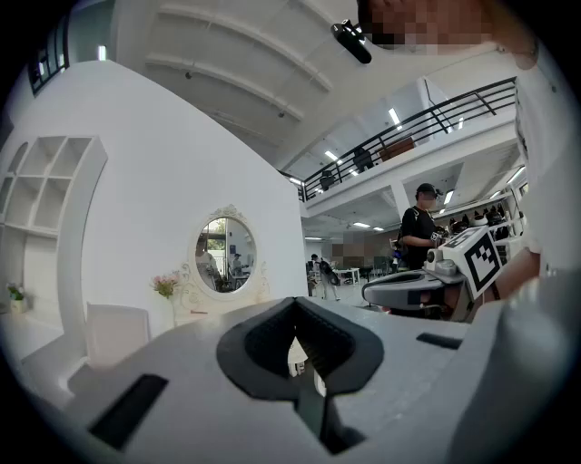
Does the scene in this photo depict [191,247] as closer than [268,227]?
Yes

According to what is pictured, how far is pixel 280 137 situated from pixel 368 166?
10.808 ft

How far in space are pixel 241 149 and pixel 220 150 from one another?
236 millimetres

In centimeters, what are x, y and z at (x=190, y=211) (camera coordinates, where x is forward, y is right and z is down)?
(85.0, -72.7, -14.0)

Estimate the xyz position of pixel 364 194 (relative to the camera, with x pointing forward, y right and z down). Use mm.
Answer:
(2751, 1598, -808)

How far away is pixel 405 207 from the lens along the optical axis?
2073 mm

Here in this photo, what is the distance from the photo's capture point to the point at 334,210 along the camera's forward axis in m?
3.795

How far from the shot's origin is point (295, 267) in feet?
4.544

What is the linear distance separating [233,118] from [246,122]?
1.481ft

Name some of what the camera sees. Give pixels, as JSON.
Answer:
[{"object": "oval mirror", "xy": [225, 255]}]

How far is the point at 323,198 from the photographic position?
3.530 meters

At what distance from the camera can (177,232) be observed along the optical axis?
2.531 feet

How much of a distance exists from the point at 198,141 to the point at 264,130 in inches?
166.23

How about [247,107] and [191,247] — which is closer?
[191,247]

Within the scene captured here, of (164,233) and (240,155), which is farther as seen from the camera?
(240,155)

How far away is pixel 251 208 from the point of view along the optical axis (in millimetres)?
1191

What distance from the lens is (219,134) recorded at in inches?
44.33

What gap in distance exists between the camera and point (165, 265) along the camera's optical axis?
68.1cm
